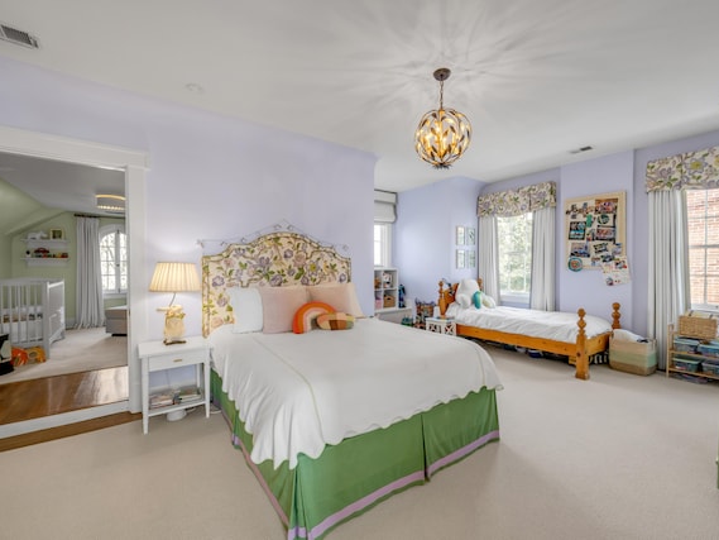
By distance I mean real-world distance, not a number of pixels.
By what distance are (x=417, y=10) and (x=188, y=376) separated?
3429 millimetres

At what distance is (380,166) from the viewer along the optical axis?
16.1ft

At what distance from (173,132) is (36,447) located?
267 cm

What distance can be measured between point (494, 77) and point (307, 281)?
262 cm

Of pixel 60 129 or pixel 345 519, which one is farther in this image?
pixel 60 129

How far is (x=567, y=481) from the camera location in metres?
1.98

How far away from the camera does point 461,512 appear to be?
5.69 ft

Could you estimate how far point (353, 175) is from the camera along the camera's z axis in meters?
4.20

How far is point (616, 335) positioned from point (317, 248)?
3.74m

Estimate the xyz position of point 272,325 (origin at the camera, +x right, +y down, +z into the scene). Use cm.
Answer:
(-75, 48, 288)

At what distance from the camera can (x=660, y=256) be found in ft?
12.8

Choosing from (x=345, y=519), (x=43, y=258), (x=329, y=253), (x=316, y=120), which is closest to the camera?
(x=345, y=519)

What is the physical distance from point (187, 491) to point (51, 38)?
9.73ft

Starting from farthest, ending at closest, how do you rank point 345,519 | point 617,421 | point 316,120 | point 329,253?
point 329,253 > point 316,120 > point 617,421 > point 345,519

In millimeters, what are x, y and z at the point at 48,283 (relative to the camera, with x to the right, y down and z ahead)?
(-4321, 193, 4702)

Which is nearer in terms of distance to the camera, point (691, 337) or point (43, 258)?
point (691, 337)

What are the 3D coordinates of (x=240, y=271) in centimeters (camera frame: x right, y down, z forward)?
(-120, 1, 341)

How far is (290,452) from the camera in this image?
150 centimetres

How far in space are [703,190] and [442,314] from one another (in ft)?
11.1

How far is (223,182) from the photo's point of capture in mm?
3320

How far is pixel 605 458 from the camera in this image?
7.26 ft

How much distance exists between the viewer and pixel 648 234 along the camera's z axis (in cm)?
401

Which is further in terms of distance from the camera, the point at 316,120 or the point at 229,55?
the point at 316,120
